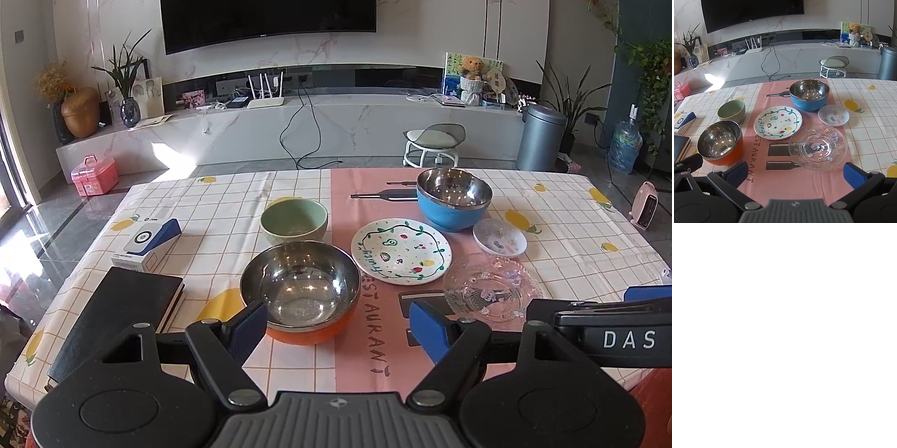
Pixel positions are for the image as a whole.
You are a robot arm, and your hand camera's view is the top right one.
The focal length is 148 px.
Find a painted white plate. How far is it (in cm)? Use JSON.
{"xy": [778, 122], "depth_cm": 44.1}
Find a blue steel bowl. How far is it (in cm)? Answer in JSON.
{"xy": [809, 94], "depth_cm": 47.6}
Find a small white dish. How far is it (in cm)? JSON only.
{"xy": [833, 115], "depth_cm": 45.1}
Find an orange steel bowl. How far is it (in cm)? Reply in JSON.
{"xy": [720, 143], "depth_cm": 35.6}
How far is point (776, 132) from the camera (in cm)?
41.6
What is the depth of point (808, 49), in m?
1.419
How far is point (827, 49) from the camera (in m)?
1.405
